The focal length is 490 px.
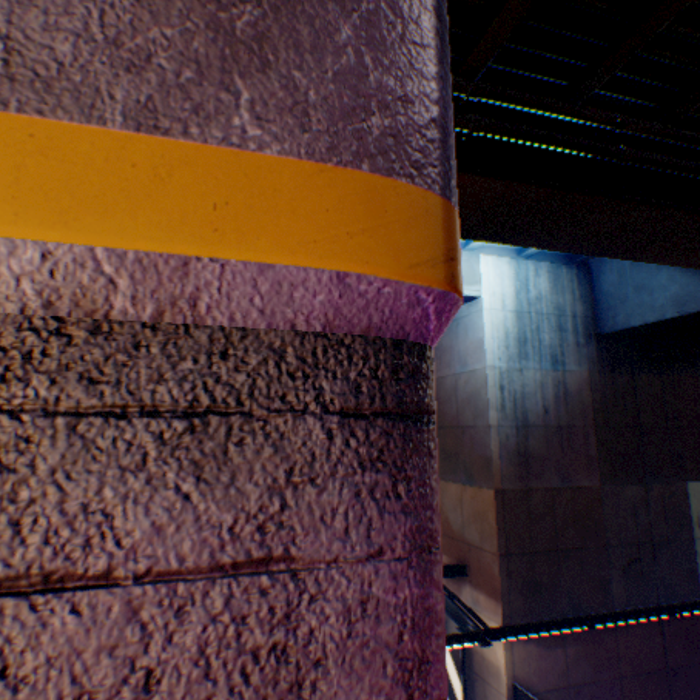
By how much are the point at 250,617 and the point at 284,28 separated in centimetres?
162

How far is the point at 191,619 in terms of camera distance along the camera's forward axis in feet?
3.83

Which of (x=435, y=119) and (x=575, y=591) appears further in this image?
(x=575, y=591)

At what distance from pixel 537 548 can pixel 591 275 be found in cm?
761

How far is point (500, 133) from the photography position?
667 centimetres

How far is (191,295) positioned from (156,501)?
513 millimetres

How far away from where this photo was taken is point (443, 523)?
14.4 meters

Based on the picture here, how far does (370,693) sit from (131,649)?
0.60m

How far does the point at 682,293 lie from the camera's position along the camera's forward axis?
38.4ft

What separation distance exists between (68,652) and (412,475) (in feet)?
3.04

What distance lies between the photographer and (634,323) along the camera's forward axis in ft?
42.3

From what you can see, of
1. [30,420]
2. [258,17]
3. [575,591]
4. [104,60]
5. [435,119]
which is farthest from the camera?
[575,591]

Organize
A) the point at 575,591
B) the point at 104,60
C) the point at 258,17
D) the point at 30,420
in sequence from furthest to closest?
the point at 575,591 > the point at 258,17 > the point at 104,60 > the point at 30,420

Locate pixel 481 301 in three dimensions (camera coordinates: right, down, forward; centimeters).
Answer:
(344, -129, 1299)

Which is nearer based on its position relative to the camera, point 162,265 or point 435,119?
point 162,265

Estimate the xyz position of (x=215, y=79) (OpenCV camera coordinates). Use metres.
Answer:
(-0.37, -0.75, 1.33)

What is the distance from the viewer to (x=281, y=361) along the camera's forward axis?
52.4 inches

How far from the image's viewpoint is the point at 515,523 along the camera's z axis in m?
12.3

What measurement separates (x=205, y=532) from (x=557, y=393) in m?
13.4

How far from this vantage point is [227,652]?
1180mm

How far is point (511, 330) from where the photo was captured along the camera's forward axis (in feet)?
43.1

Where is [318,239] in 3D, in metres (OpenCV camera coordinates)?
(-0.09, -0.31, 1.36)

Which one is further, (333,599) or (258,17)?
(258,17)
